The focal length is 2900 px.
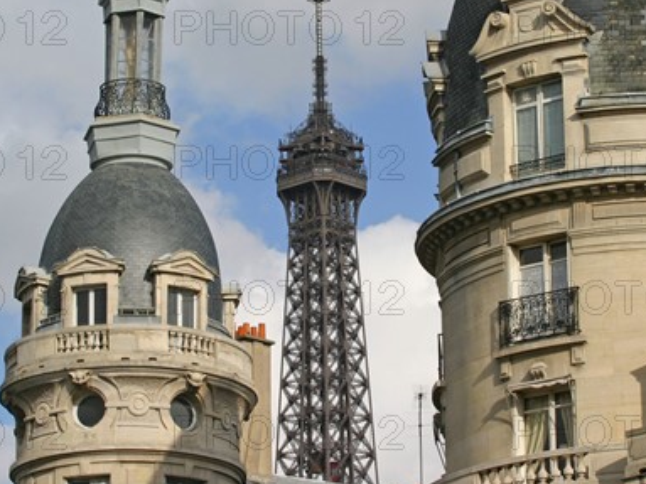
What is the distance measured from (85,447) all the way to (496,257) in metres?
13.9

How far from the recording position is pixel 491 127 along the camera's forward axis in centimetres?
5477

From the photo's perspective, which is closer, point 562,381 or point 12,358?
point 562,381

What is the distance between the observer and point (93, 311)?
65802 mm

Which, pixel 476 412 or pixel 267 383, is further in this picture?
pixel 267 383

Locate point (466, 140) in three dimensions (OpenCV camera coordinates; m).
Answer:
(2.73, -1.93, 55.28)

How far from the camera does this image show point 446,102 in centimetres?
5677

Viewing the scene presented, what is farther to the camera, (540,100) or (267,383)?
(267,383)

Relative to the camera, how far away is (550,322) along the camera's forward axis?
174 ft

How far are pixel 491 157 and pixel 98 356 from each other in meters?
13.4

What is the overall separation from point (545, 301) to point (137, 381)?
1440cm

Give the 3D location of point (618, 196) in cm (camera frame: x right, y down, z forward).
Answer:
(541, -83, 5315)

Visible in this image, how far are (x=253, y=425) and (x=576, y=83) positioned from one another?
21.2 m

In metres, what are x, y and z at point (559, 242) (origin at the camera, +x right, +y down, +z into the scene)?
(4.37, 0.00, 53.73)

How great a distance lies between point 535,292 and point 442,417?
467cm

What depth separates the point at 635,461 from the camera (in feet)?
164

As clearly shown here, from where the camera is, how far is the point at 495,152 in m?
54.7

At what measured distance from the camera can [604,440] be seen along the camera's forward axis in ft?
170

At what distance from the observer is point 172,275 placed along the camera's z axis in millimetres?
66158

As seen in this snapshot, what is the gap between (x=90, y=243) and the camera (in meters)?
66.7

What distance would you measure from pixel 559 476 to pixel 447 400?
4419mm
